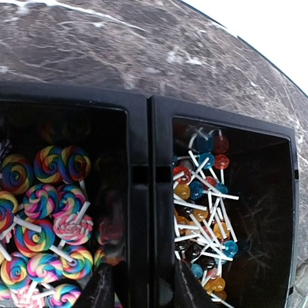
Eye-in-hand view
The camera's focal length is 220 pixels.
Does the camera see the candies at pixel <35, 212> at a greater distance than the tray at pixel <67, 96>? yes
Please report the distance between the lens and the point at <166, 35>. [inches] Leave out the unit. 8
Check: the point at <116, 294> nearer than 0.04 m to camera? no
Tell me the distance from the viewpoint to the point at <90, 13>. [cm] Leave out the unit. 17
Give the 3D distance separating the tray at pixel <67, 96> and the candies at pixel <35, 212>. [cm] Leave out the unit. 8
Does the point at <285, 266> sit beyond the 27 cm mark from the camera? no
